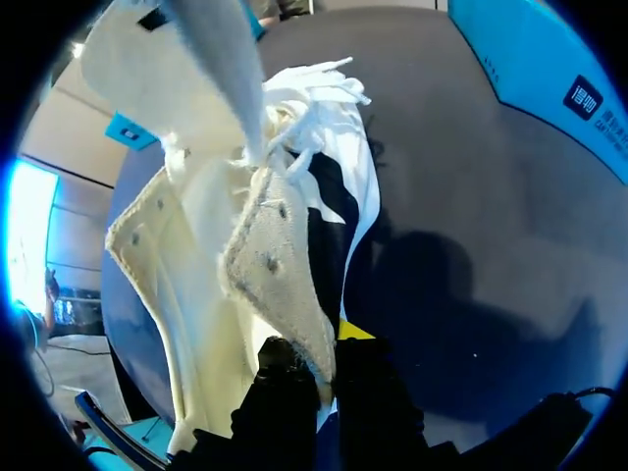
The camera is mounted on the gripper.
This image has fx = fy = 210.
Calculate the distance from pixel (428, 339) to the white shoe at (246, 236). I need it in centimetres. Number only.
13.8
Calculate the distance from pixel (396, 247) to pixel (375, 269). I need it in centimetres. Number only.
2.2
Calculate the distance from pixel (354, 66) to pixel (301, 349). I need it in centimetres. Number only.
27.1
